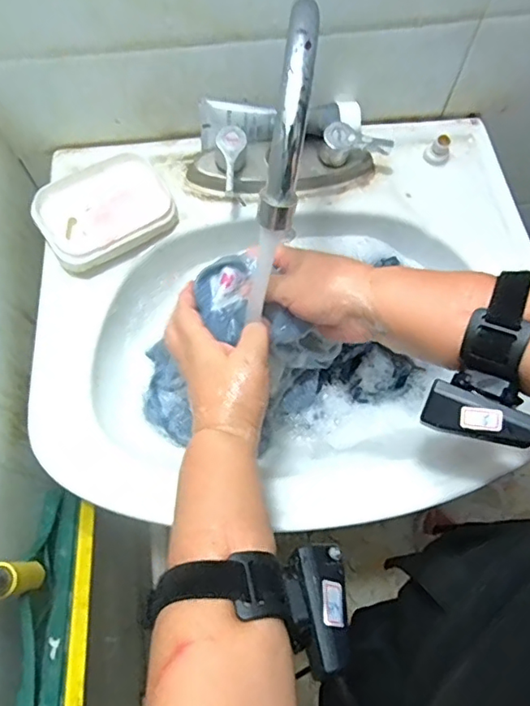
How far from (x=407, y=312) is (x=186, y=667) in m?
0.241

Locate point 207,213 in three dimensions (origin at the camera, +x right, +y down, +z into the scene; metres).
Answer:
(-0.057, -0.136, 0.533)

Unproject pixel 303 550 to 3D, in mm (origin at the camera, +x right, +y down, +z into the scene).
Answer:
(23, 118, 324)

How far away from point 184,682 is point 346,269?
0.883ft

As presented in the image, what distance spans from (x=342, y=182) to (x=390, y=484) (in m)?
0.298

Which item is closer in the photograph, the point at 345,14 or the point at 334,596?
the point at 334,596

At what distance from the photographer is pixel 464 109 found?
22.44 inches

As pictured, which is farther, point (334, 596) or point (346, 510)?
point (346, 510)

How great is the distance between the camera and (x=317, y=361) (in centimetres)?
49.2

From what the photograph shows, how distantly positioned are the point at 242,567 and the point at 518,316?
8.42 inches

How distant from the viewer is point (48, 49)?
17.04 inches

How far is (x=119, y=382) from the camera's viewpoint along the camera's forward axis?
0.508m

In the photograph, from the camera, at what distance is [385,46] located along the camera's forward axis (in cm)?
47.9

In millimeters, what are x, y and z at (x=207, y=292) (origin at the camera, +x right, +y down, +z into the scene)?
(-45, -47, 425)

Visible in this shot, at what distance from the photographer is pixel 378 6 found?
1.444 feet

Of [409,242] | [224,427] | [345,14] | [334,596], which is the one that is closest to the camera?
[334,596]

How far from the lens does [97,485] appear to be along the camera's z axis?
45.1 cm

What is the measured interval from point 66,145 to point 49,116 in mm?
34

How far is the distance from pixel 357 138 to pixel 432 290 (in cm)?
21.7

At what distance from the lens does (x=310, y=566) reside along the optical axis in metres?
0.318

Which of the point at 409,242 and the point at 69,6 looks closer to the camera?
the point at 69,6

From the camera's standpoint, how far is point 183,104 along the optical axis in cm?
51.1

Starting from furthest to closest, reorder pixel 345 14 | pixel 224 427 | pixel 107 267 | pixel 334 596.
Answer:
pixel 107 267 > pixel 345 14 > pixel 224 427 > pixel 334 596
